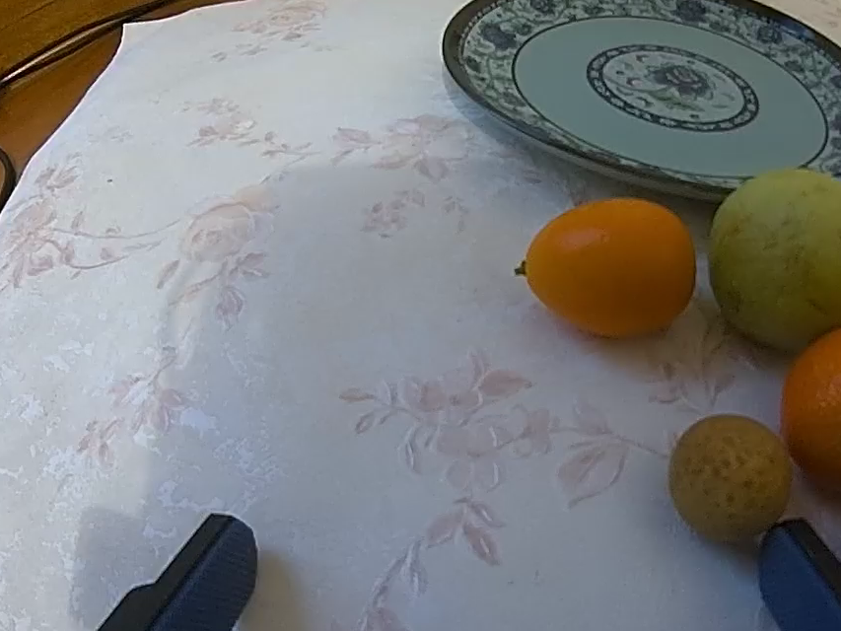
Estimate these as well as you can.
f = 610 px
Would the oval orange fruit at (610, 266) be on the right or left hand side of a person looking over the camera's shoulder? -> right
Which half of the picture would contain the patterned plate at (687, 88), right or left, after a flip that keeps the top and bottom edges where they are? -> left
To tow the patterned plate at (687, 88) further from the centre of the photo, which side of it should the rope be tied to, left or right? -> right
